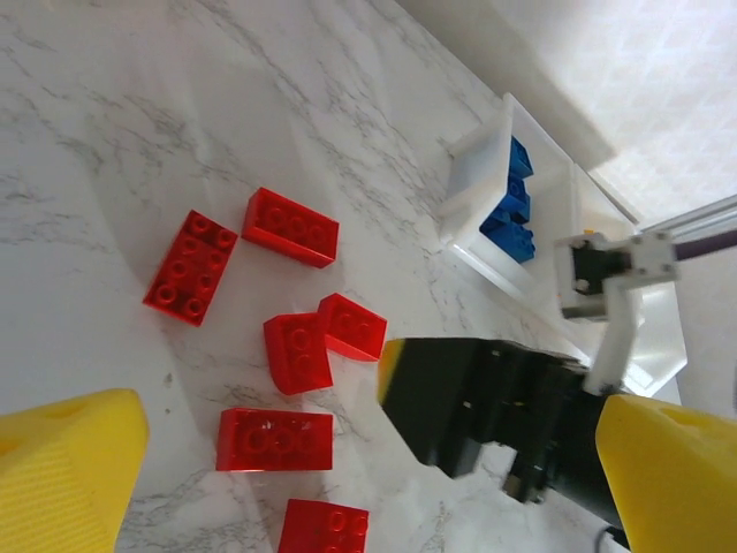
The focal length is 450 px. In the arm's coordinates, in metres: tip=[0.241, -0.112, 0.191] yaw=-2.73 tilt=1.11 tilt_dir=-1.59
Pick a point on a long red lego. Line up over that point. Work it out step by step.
Long red lego: pixel (182, 288)
Spot straight below the gripper: (137, 449)
Gap right in the image ≈ 0.002 m
Gap up in the image ≈ 0.081 m
Image right, in the arm's axes = (cos(yaw), sin(yaw)) = (cos(-2.73), sin(-2.73)) = (-0.916, -0.400)
Image up, in the arm's axes = (-sin(yaw), cos(yaw)) = (0.400, -0.916)
Move = gap right · image right + gap up · image up = 0.002 · (-0.916, -0.400) + 0.081 · (0.400, -0.916) = (0.031, -0.075) m
Goal = tip + move = (0.241, -0.112) + (0.031, -0.075) = (0.272, -0.187) m
Length of the move = √(0.031² + (-0.075)²) = 0.081 m
Already lined up (within 0.02 m)? 0.081 ≥ 0.02, so no
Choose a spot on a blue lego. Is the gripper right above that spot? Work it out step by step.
Blue lego: pixel (521, 167)
Spot straight below the gripper: (137, 449)
Gap right in the image ≈ 0.283 m
Gap up in the image ≈ 0.275 m
Image right, in the arm's axes = (cos(yaw), sin(yaw)) = (cos(-2.73), sin(-2.73)) = (-0.916, -0.400)
Image up, in the arm's axes = (-sin(yaw), cos(yaw)) = (0.400, -0.916)
Move = gap right · image right + gap up · image up = 0.283 · (-0.916, -0.400) + 0.275 · (0.400, -0.916) = (-0.149, -0.365) m
Goal = tip + move = (0.241, -0.112) + (-0.149, -0.365) = (0.092, -0.477) m
Length of the move = √((-0.149)² + (-0.365)²) = 0.394 m
Lined up (within 0.02 m)? 0.394 ≥ 0.02, so no
